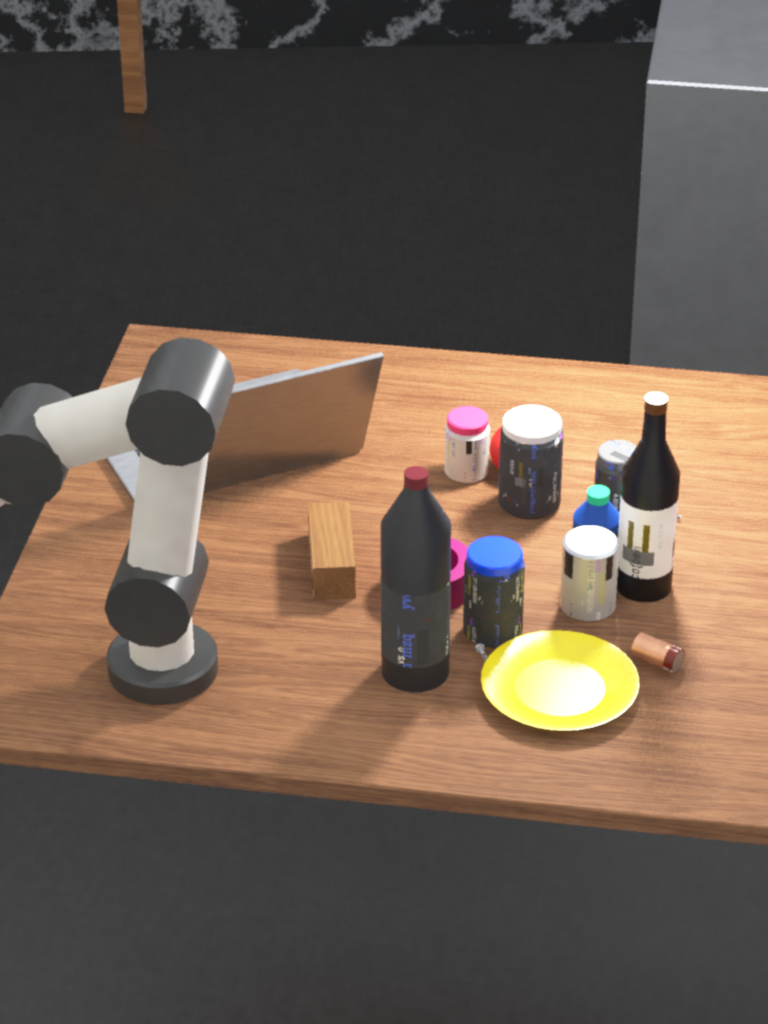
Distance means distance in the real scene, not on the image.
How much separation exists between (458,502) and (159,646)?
0.592 metres

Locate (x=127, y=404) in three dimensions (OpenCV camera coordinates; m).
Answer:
(-0.307, -0.128, 3.066)

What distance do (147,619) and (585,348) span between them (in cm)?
250.2

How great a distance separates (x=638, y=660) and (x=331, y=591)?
1.387 ft

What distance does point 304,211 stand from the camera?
6.045 m

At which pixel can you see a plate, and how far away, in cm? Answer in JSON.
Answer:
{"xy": [560, 680], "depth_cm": 329.5}

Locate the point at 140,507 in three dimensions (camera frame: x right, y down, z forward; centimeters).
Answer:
(-29.7, -0.5, 313.3)

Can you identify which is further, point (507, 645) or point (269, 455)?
point (269, 455)

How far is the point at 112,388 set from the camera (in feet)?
10.179

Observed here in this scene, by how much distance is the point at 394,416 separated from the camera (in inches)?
150.00

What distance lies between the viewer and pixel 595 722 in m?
3.208

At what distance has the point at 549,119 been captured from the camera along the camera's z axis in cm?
643.1

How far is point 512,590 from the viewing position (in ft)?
10.845

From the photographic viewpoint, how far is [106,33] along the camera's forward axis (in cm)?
674.1

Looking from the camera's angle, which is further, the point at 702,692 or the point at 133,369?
the point at 133,369

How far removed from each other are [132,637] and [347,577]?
0.345 metres

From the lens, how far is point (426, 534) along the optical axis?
3148mm

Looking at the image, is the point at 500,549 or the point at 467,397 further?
the point at 467,397
